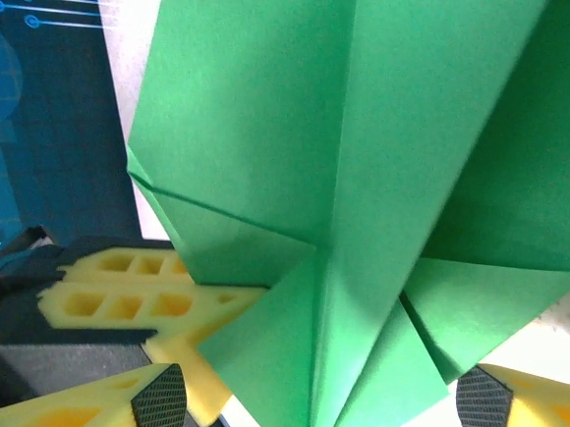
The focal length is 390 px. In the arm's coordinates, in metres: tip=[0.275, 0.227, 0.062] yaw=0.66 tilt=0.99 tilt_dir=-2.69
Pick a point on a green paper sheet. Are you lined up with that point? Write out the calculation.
Green paper sheet: pixel (307, 134)
Going straight down, the gripper lands at: (357, 366)
Gap right in the picture ≈ -0.014 m
Gap up in the picture ≈ 0.057 m
Picture right, in the arm's axes = (cos(yaw), sin(yaw)) = (cos(0.66), sin(0.66)) = (0.790, 0.613)
Picture up, in the arm's axes = (-sin(yaw), cos(yaw)) = (-0.613, 0.790)
Move = gap right × picture right + gap up × picture up = -0.014 × (0.790, 0.613) + 0.057 × (-0.613, 0.790) = (-0.046, 0.036) m
New position = tip + move = (0.275, 0.227) + (-0.046, 0.036) = (0.229, 0.263) m
Distance to move = √((-0.046)² + 0.036²) = 0.058 m
Lined up (within 0.02 m)? 0.058 ≥ 0.02, so no
